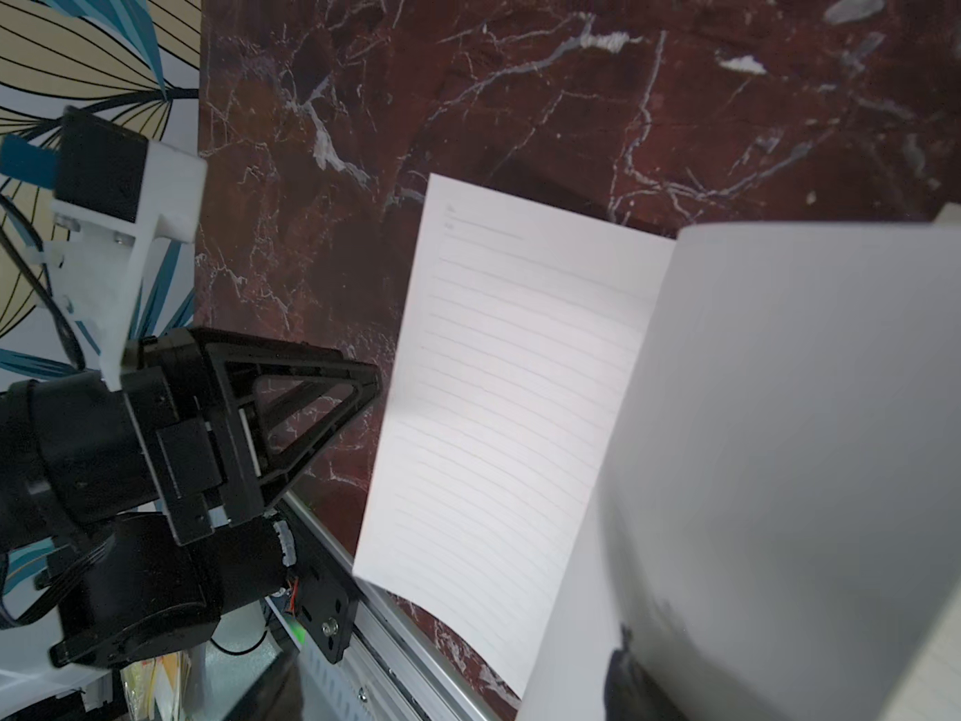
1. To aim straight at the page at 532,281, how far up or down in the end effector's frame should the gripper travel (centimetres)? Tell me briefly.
Just 4.1 cm up.
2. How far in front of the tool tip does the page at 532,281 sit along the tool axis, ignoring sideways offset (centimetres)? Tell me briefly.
15.5 cm in the pointing direction.
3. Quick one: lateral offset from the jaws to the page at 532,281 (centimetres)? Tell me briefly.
Looks like 3.6 cm to the right.
